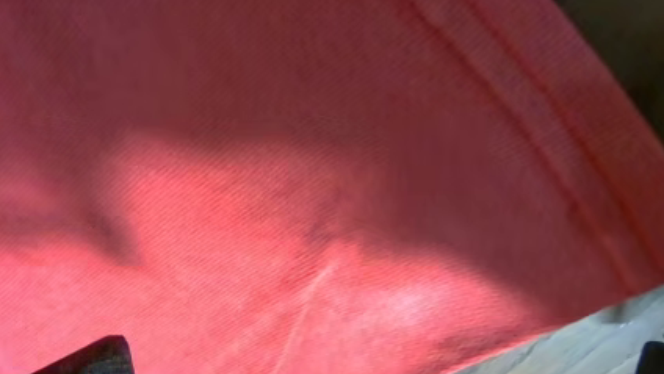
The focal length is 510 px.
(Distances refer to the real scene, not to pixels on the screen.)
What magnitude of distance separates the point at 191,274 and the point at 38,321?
0.05 m

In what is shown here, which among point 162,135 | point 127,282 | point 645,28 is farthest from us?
point 127,282

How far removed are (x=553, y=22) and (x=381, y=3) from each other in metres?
0.03

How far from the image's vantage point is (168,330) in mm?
124

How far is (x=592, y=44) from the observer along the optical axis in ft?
0.24

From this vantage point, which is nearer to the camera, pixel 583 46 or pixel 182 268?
pixel 583 46

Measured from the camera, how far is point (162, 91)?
0.306 ft

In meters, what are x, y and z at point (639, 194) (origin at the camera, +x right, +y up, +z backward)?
(0.047, -0.001, -0.073)

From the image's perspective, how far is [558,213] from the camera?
0.08 m

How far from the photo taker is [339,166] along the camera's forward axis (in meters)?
0.09

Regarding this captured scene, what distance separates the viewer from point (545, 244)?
8.5cm

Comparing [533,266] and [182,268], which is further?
[182,268]

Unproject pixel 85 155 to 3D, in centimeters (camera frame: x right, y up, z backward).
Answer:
(-4.8, 0.6, -10.4)

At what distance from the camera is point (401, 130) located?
8.6cm

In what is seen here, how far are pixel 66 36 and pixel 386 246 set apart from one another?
6.8 centimetres

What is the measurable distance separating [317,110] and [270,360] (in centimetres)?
6.5

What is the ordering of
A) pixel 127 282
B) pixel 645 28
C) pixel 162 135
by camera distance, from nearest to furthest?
pixel 645 28 → pixel 162 135 → pixel 127 282

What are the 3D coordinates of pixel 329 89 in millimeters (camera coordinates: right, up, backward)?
(0, 16, -86)

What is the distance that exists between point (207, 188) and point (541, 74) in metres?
0.06

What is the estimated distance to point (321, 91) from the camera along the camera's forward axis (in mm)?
86

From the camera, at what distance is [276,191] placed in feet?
0.32

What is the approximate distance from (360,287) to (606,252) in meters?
0.05
